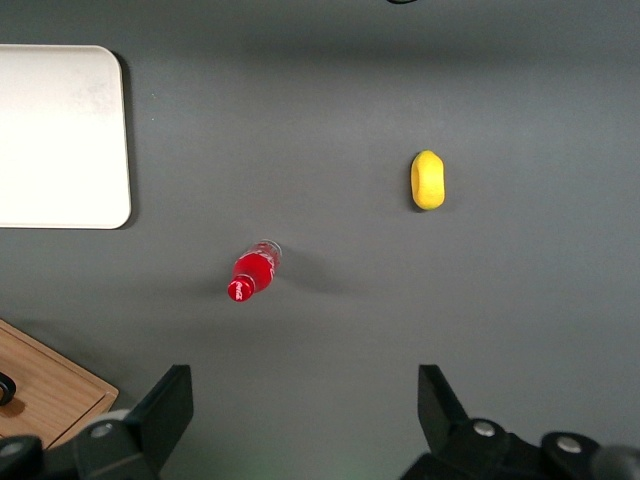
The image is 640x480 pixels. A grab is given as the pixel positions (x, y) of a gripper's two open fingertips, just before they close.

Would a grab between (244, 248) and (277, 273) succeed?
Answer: No

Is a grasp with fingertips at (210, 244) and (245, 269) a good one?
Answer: No

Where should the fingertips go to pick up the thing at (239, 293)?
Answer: [[227, 271], [261, 295]]

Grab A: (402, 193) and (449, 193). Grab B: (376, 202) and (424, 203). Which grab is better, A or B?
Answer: A

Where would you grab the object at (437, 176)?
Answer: [[402, 184], [448, 181]]

